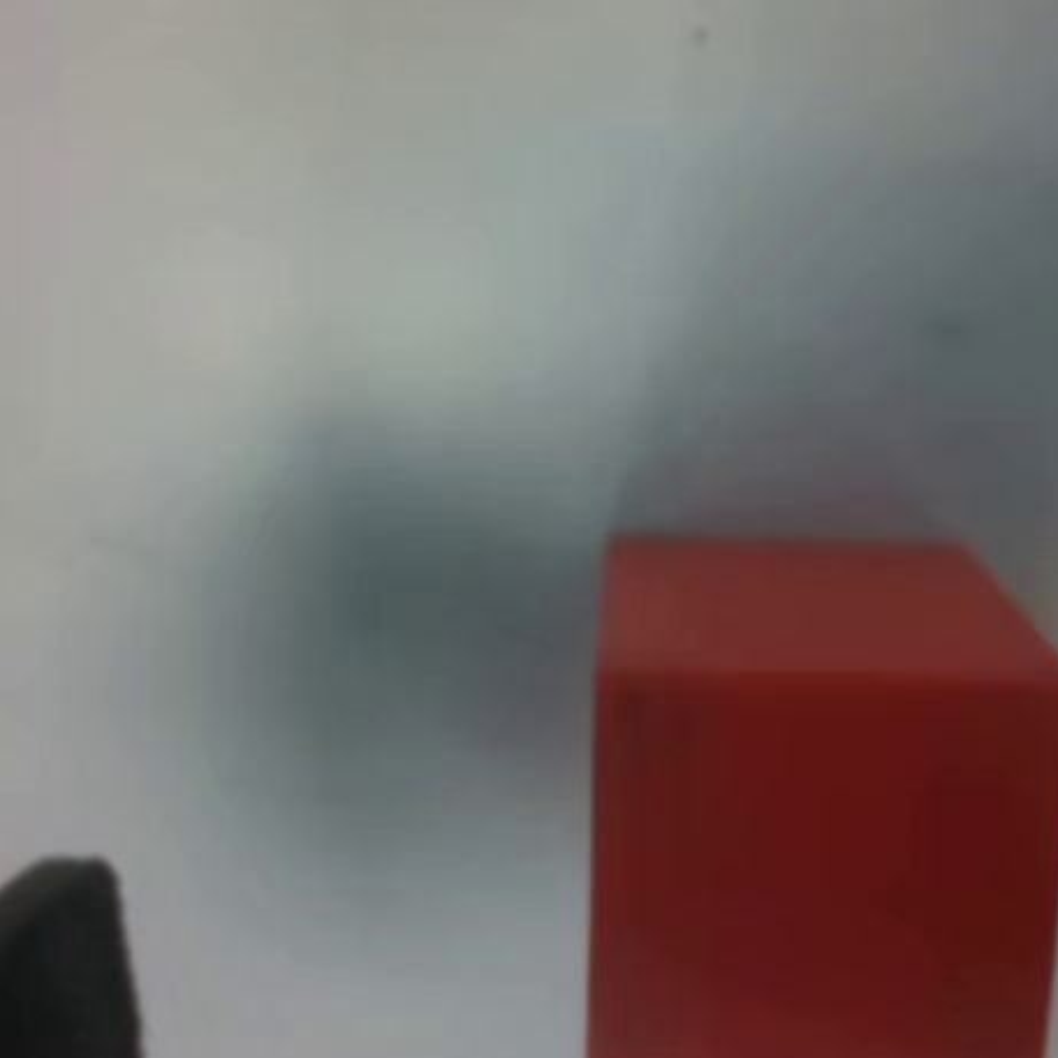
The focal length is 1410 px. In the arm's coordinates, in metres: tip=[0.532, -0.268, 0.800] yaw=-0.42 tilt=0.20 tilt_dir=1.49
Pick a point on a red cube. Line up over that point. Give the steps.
Red cube: pixel (834, 723)
Going straight down, the gripper lands at: (624, 904)
Offset right in the picture ≈ 0.017 m
Offset up in the picture ≈ 0.016 m
Picture right, in the arm's axes = (cos(yaw), sin(yaw)) = (cos(-0.42), sin(-0.42)) = (0.913, -0.408)
Picture up, in the arm's axes = (-sin(yaw), cos(yaw)) = (0.408, 0.913)
Move = offset right · picture right + offset up · picture up = 0.017 · (0.913, -0.408) + 0.016 · (0.408, 0.913) = (0.022, 0.008) m
New position = tip + move = (0.532, -0.268) + (0.022, 0.008) = (0.554, -0.260) m
Length of the move = √(0.022² + 0.008²) = 0.023 m
Lined up before the move (within 0.02 m)? 0.023 ≥ 0.02, so no
